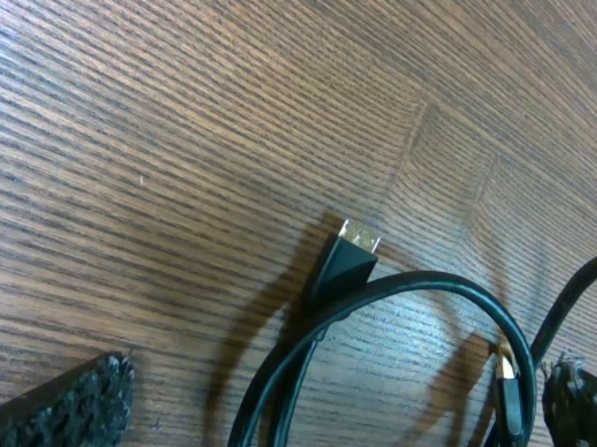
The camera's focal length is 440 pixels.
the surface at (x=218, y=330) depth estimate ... 4.6 inches
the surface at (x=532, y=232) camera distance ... 6.6 inches
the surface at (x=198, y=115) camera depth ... 4.3 inches
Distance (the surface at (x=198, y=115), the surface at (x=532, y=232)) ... 5.3 inches
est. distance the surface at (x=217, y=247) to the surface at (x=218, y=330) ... 0.9 inches
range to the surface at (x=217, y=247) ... 4.5 inches
